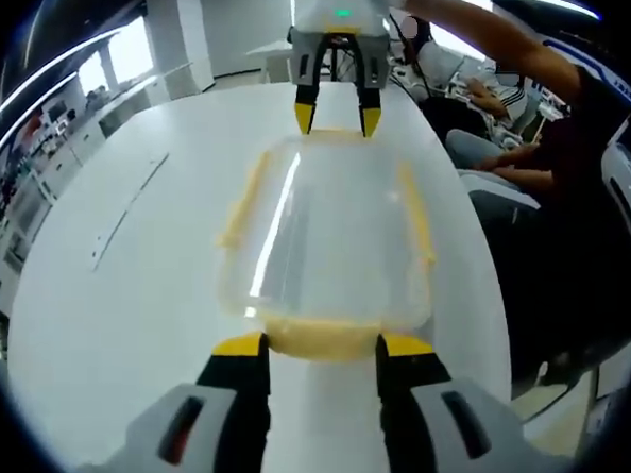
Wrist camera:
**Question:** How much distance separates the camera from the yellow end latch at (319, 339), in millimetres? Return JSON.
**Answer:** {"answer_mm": 105}

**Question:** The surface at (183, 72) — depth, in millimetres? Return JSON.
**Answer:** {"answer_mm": 2259}

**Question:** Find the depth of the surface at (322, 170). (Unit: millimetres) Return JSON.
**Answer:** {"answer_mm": 273}

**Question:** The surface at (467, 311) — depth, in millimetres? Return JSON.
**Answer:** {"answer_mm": 189}

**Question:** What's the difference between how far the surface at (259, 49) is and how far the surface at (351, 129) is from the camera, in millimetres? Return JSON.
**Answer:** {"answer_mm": 1159}

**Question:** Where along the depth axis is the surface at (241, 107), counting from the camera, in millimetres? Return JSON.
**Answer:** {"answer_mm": 483}

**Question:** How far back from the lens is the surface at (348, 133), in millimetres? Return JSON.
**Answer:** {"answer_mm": 237}

